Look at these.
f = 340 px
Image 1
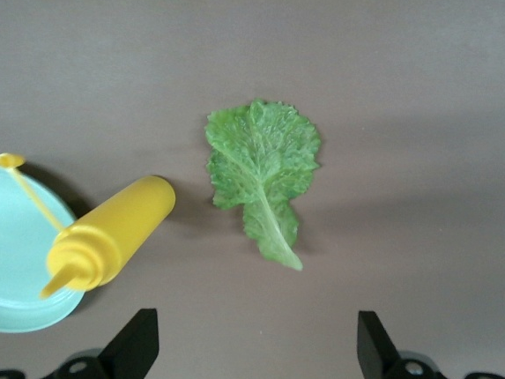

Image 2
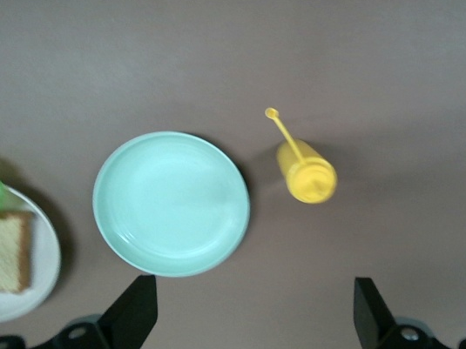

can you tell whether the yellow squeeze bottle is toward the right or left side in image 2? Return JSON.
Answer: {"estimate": "right"}
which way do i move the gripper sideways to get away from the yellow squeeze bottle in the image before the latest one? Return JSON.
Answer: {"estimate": "right"}
